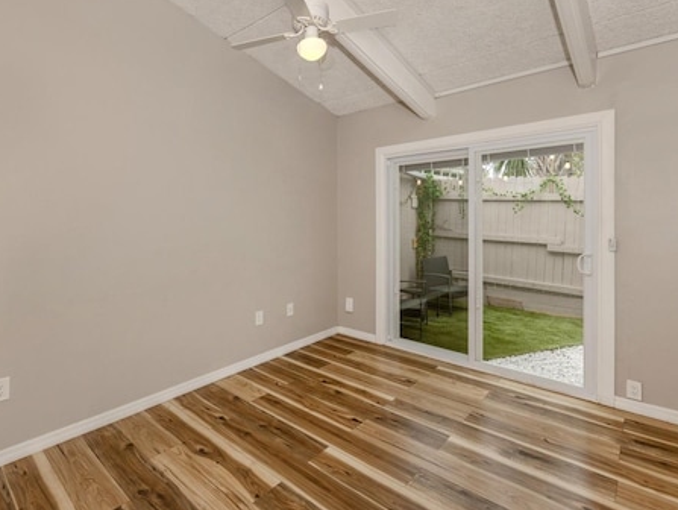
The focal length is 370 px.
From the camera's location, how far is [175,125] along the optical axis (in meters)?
2.74

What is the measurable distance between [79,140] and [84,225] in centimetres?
53

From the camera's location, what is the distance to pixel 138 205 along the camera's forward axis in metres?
2.56

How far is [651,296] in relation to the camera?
2.50m

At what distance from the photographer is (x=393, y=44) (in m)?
2.88

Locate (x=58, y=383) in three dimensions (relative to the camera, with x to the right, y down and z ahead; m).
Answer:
(-1.73, 0.78, 2.25)

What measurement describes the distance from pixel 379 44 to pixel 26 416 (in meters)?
3.40

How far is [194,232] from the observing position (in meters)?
2.91

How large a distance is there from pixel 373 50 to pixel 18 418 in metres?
3.32

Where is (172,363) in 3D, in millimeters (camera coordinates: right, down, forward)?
(-1287, 824, 2818)

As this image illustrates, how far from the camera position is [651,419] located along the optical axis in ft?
8.27

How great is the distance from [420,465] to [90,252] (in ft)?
7.84

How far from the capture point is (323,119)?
160 inches

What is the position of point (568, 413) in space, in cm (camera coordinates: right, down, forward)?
(157, 108, 260)

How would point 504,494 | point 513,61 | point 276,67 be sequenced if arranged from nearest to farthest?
point 504,494 → point 513,61 → point 276,67

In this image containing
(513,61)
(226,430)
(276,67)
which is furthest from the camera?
(276,67)

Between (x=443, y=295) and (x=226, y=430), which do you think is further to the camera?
(x=443, y=295)

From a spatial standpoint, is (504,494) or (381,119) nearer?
(504,494)

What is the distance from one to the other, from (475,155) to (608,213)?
111cm

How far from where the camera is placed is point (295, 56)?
3200 mm

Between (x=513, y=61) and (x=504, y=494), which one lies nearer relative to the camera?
(x=504, y=494)

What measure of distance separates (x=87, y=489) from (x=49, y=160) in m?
1.83

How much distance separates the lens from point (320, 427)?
244 cm
